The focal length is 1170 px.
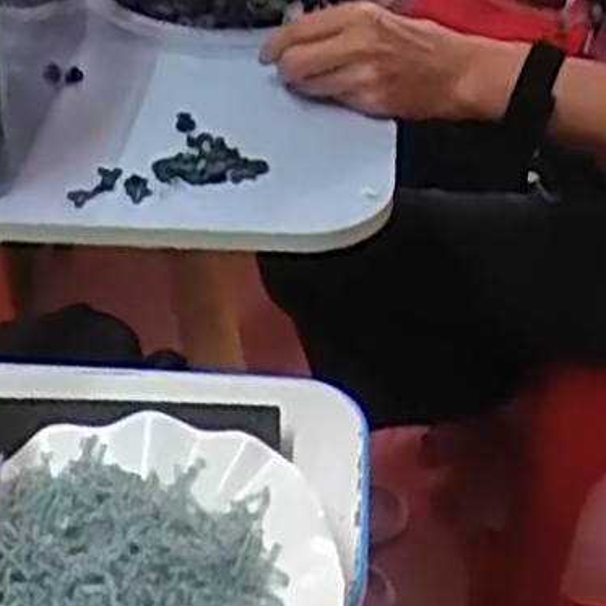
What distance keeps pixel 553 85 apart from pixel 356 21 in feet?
0.406

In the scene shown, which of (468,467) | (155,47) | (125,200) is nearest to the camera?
(125,200)

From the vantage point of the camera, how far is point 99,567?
48.9 centimetres

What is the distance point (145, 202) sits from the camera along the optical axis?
2.137 ft

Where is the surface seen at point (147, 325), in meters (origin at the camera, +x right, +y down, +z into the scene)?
(-0.185, 0.027, 1.375)

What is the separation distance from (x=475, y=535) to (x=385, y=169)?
602mm

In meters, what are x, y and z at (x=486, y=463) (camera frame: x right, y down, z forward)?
(0.178, 0.156, 1.151)

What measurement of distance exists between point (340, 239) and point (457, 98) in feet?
0.524

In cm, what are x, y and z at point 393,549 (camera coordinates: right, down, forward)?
(9.9, 27.1, 129.6)

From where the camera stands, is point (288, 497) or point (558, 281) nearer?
point (288, 497)

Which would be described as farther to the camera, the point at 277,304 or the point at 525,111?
the point at 277,304

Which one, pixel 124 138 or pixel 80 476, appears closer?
pixel 80 476

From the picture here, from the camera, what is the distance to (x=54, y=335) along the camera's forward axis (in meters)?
1.426

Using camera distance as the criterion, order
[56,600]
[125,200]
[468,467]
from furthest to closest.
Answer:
[468,467] → [125,200] → [56,600]

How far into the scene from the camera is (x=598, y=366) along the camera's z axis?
948 mm

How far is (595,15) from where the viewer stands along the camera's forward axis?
1321 mm

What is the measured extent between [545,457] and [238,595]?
600mm

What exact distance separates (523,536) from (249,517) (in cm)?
64.4

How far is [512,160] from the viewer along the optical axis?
2.607ft

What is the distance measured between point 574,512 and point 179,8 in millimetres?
549

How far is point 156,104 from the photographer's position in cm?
74.7

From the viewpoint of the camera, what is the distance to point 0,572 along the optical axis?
48.9 cm

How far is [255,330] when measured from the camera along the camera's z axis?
3.373ft
